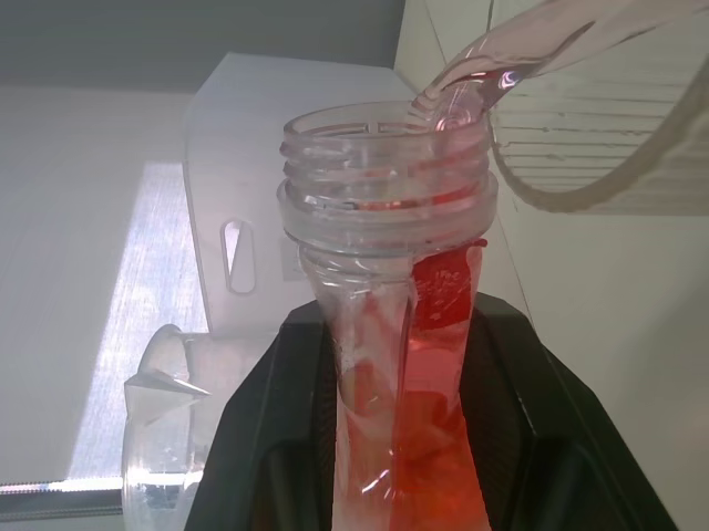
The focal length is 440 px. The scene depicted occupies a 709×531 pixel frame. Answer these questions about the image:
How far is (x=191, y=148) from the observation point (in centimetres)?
34.4

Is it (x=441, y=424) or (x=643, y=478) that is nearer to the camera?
(x=643, y=478)

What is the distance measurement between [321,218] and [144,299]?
0.624 metres

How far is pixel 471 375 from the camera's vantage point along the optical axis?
2.94 inches

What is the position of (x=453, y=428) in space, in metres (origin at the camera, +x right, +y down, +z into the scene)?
(0.018, 0.031, 0.080)

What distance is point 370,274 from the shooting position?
0.224 feet

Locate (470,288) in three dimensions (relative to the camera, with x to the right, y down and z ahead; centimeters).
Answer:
(1.8, 0.4, 7.0)

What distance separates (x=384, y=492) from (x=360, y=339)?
37mm

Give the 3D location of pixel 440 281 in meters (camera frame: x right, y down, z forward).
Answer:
(0.013, 0.003, 0.067)

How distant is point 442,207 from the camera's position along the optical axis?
0.213 ft

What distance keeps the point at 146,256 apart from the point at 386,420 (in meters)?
0.629

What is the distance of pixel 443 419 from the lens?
0.079 m

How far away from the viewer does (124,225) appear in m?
0.626

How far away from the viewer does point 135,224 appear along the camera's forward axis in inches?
24.81

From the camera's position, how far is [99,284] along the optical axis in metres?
0.604

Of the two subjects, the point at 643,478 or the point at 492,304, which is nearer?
the point at 643,478

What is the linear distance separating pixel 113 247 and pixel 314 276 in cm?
64.0

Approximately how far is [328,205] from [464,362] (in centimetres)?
3.7

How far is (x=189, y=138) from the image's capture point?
343 millimetres
